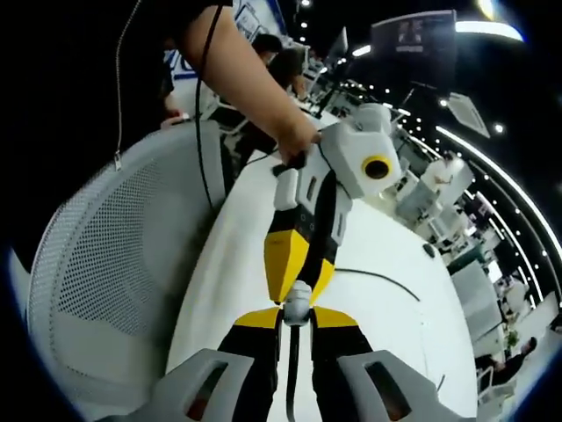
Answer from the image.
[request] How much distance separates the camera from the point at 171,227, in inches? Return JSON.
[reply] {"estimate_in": 9.2}
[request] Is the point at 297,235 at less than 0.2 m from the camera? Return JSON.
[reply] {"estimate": true}
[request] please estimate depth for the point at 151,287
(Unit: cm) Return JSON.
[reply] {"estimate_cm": 18.5}
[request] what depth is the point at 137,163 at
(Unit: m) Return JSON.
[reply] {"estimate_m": 0.155}
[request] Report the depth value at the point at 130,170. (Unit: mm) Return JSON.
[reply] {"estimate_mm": 147}
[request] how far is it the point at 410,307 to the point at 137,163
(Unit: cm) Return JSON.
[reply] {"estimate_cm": 67.5}
